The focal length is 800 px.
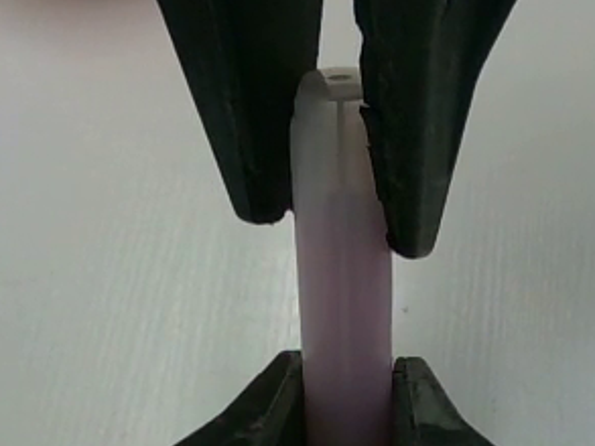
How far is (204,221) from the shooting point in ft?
1.22

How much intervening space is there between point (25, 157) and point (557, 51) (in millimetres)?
269

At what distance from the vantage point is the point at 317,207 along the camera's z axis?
0.369 ft

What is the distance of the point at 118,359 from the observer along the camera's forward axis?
1.129 ft

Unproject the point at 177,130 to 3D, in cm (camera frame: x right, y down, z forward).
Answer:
(-5.7, -4.4, 39.7)

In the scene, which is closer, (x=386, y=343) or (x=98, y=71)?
(x=386, y=343)

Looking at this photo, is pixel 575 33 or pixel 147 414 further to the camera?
pixel 575 33

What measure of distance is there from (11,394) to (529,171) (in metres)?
0.25

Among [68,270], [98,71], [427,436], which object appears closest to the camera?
[427,436]

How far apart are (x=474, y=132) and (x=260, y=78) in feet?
0.97

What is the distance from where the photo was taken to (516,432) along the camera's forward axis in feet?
1.04

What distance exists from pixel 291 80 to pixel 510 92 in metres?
0.30

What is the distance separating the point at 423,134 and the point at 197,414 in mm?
253

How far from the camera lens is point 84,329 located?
35.2 cm

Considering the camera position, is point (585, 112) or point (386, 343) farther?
point (585, 112)

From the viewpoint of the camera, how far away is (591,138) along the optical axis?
0.38 m

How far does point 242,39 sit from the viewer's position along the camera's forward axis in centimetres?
10.1

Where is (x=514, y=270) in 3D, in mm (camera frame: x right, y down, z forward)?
(98, 22, 351)

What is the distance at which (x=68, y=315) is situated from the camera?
0.35 meters

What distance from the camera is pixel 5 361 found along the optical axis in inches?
13.66

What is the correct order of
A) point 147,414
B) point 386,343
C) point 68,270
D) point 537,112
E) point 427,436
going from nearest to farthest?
point 427,436, point 386,343, point 147,414, point 68,270, point 537,112

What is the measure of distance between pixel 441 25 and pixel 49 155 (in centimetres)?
33.1

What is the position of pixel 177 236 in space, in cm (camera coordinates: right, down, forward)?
(-5.4, 0.7, 37.0)
